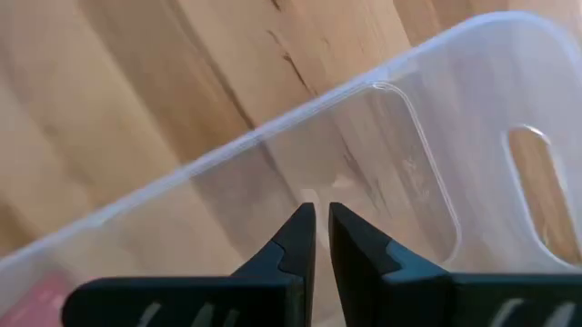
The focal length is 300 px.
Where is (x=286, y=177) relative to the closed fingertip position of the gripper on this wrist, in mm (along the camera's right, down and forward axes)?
(-15, -12, 52)

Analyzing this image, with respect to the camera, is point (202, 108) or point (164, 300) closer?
point (164, 300)

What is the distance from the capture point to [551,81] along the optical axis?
6.31 inches

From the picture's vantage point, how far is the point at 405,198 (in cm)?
16.9

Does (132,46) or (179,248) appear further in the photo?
(179,248)

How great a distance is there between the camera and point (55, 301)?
167 mm

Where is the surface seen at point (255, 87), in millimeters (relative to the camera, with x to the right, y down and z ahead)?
(-19, -39, 150)

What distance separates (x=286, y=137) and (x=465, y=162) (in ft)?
0.335

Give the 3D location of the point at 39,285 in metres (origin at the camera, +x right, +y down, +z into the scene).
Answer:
(-0.144, 0.068, 0.165)

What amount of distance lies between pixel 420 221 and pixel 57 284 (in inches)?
8.31

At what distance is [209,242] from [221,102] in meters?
0.078

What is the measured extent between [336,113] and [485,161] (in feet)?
0.300

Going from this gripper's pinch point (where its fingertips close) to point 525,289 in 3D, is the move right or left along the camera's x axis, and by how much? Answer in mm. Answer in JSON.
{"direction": "right", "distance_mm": 17}

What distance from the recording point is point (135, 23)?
140 mm

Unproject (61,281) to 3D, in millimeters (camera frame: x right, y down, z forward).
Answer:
(-132, 66, 165)

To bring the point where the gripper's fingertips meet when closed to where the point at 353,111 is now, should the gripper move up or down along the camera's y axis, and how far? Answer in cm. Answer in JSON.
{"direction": "up", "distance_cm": 4.7}

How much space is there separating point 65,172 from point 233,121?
91 millimetres

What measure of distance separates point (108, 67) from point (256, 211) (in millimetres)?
103

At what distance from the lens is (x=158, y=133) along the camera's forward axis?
0.152 meters

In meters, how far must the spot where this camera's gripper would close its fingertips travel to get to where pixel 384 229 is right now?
0.078

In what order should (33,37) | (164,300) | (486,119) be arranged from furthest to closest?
(486,119) > (33,37) > (164,300)

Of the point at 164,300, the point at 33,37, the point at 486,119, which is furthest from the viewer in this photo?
the point at 486,119

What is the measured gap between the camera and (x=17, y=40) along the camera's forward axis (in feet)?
0.452

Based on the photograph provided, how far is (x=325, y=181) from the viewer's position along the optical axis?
0.164 meters

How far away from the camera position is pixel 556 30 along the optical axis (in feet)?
0.507

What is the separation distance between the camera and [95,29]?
0.139 m

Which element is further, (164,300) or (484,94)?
(484,94)
